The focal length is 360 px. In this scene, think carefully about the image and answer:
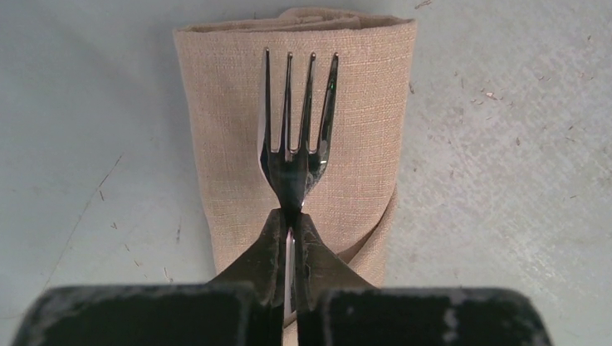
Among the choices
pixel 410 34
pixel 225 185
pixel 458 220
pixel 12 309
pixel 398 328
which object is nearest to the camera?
pixel 398 328

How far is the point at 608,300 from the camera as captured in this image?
21.7 cm

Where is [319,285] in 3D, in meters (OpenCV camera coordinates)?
(0.003, 0.024, 0.075)

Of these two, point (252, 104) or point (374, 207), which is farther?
point (374, 207)

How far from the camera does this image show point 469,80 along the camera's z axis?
6.85 inches

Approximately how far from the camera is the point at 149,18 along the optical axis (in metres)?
0.166

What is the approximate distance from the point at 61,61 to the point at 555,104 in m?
0.245

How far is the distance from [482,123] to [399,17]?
0.222 ft

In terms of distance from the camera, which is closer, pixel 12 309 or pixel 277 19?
pixel 277 19

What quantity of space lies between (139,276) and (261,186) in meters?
0.110

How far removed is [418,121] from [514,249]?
0.097m

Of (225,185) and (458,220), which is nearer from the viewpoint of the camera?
(225,185)

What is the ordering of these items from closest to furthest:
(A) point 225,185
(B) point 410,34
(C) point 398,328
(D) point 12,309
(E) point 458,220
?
(C) point 398,328 → (B) point 410,34 → (A) point 225,185 → (E) point 458,220 → (D) point 12,309

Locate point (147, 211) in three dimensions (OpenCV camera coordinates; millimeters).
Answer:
(-91, 22, 201)

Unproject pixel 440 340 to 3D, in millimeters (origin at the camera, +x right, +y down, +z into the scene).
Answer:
(12, 15, 31)

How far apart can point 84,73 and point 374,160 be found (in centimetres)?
14.9

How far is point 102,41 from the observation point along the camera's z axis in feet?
0.557

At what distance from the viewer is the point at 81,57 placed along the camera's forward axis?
17.2 centimetres

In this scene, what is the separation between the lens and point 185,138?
18.6cm

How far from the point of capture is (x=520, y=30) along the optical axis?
166 millimetres

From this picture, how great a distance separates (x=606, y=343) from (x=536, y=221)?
0.108 meters

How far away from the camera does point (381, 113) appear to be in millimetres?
154

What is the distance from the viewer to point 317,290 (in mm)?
71
